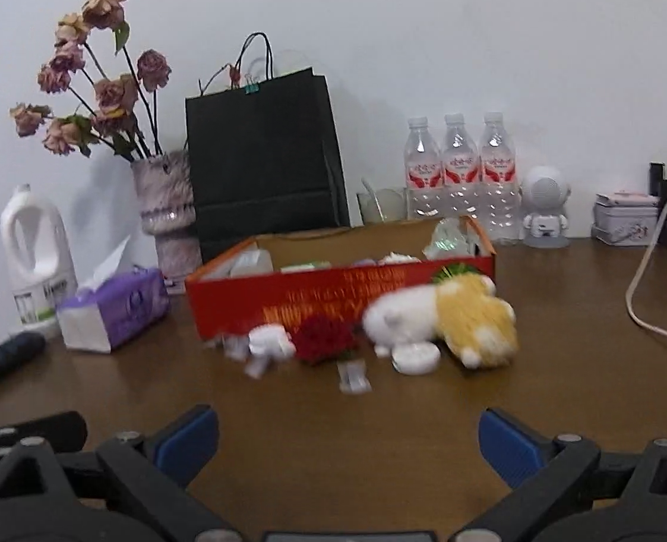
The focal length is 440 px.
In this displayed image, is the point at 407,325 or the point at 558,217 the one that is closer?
the point at 407,325

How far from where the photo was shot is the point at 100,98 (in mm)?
638

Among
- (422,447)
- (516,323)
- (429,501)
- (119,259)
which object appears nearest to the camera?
(429,501)

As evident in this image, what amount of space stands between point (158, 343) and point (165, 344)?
0.012 metres

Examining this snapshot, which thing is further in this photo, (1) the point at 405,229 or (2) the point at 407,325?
(1) the point at 405,229

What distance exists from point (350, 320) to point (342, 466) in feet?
0.672

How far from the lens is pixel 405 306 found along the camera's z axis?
0.375m

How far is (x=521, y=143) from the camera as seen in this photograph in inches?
27.43

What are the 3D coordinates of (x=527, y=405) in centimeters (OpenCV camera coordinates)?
(13.6, 9.3, 27.9)

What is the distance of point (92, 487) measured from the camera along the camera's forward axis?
7.5 centimetres

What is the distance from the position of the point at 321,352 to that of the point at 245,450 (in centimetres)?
12.5

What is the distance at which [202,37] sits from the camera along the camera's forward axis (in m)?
0.784

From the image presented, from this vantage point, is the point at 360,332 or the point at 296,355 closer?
the point at 296,355

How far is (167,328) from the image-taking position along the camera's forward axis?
551 mm

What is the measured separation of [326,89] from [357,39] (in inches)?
4.48

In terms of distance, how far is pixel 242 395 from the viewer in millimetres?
358

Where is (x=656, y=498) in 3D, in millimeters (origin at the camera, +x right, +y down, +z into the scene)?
(55, 37, 52)

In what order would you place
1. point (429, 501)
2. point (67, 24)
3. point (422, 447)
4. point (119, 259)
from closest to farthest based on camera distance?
point (429, 501) < point (422, 447) < point (119, 259) < point (67, 24)

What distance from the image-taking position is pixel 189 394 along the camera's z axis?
37.0 cm

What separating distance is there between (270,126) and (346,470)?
1.916ft

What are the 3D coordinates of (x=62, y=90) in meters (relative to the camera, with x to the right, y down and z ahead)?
(-0.528, -0.362, 0.693)

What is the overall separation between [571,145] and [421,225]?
0.331 metres

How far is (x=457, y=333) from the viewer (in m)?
0.336
